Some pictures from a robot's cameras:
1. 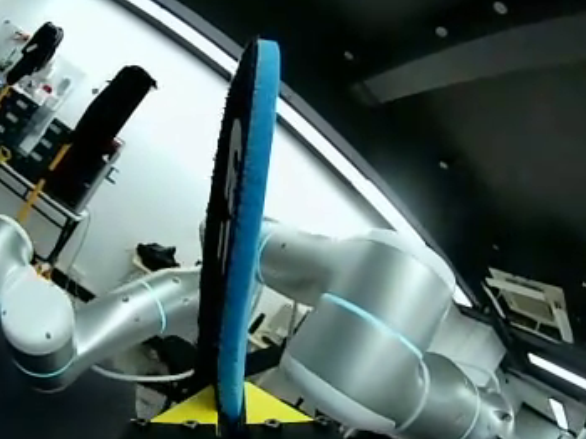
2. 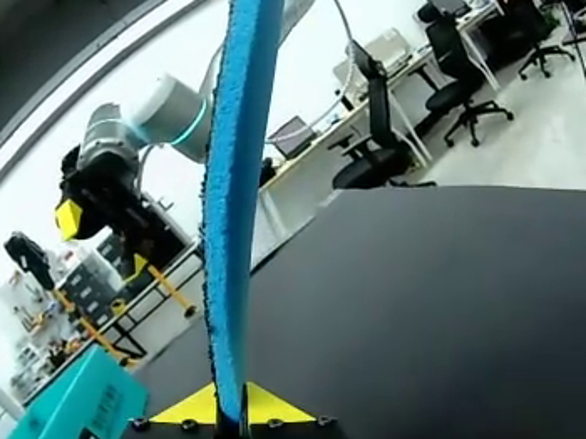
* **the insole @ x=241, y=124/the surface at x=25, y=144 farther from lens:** surface at x=25, y=144
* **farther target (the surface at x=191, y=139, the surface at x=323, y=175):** surface at x=323, y=175
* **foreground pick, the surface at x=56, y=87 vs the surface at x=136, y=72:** surface at x=56, y=87
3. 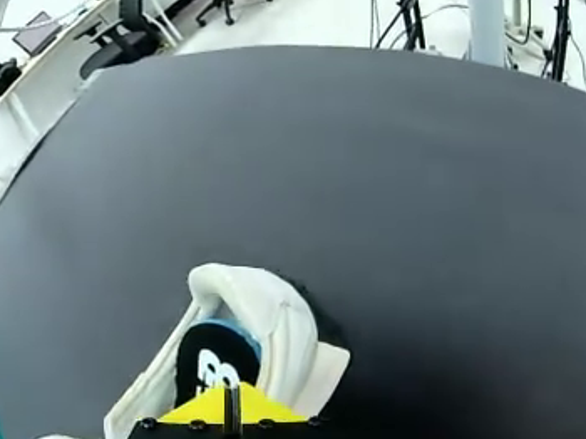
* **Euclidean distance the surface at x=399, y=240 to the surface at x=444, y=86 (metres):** 0.2
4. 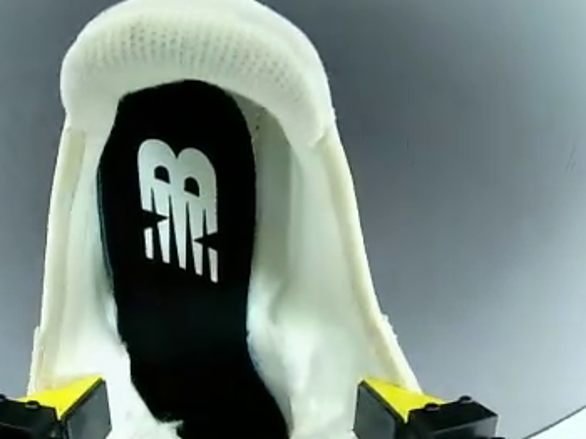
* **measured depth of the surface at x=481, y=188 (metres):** 0.2
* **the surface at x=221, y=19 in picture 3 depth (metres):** 2.7
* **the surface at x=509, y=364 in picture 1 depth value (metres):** 4.9
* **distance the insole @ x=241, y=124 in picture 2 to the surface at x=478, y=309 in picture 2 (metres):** 0.3
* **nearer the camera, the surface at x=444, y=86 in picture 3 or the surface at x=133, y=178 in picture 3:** surface at x=444, y=86 in picture 3
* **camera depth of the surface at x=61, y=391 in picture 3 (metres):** 0.3
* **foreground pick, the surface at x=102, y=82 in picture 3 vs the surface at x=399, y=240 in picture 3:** surface at x=399, y=240 in picture 3
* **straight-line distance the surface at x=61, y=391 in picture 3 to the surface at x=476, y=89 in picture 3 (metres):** 0.6
